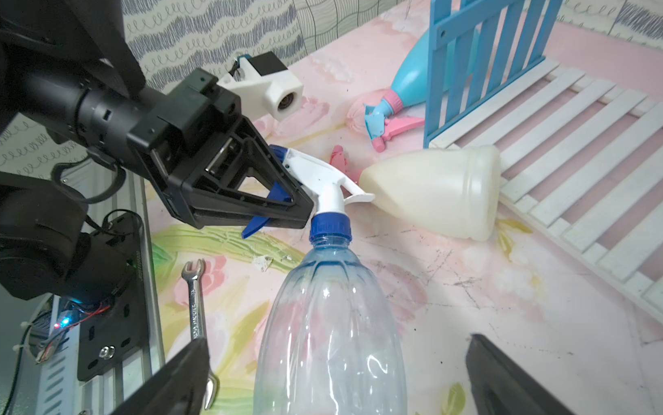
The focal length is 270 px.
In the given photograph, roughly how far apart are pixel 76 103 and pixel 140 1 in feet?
1.249

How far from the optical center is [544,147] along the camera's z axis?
0.298 meters

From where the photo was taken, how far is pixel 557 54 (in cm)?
39.0

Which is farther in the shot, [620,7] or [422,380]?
[620,7]

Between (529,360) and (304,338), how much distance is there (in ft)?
0.637

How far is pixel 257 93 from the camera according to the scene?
0.225m

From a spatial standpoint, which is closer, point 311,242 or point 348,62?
point 311,242

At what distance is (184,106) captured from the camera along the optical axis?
0.157 m

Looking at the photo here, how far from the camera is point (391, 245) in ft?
0.968

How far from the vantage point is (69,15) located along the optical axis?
14.4 cm

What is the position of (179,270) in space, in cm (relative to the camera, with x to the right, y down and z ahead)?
(-18.7, 7.2, 34.1)

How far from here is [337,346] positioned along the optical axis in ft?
0.454

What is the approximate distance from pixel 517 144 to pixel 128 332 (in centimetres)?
46.9

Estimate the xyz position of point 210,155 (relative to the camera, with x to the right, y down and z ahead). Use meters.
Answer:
(-0.077, -0.031, 0.173)

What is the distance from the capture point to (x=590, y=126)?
293 mm

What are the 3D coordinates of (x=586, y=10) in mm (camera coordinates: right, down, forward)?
(410, -294, 420)

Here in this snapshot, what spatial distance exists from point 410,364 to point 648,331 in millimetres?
183

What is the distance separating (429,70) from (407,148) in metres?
0.108

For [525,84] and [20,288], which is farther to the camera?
[525,84]

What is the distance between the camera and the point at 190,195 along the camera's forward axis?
0.549 feet

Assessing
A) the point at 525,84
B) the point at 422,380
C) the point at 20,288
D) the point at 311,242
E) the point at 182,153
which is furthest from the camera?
the point at 525,84

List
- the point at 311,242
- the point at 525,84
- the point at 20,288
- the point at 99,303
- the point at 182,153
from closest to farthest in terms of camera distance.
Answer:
the point at 182,153, the point at 311,242, the point at 20,288, the point at 99,303, the point at 525,84

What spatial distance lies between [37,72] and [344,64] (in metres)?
0.431
